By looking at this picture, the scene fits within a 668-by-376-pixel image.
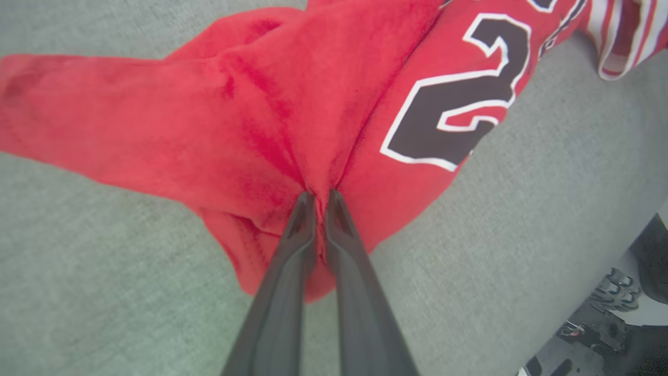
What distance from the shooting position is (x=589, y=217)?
0.165 metres

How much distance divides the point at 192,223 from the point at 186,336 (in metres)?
0.049

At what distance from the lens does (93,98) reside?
9.8 centimetres

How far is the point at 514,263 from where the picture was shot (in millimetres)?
149

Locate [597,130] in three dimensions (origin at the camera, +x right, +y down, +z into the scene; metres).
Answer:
(0.185, -0.034, 0.166)

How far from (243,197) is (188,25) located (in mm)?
89

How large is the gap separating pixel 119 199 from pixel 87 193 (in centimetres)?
1.3

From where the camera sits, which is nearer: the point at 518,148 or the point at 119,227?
the point at 119,227

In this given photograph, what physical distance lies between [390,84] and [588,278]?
19.8 cm

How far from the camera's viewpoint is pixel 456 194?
0.139 m

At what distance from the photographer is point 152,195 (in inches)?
4.29

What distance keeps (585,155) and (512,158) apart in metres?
0.066

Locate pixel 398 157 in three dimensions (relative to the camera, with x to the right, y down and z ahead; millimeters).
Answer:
(28, -9, 106)

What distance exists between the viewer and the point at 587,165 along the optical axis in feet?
0.538

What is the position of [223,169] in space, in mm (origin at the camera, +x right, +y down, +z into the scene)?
(-44, -4, 104)

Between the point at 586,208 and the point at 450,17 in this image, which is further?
the point at 586,208

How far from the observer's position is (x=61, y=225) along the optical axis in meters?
0.102

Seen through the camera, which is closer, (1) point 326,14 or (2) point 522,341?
(1) point 326,14

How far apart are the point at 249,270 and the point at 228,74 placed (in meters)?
0.082

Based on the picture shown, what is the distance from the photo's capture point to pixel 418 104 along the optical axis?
0.345ft

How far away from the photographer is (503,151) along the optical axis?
147 mm
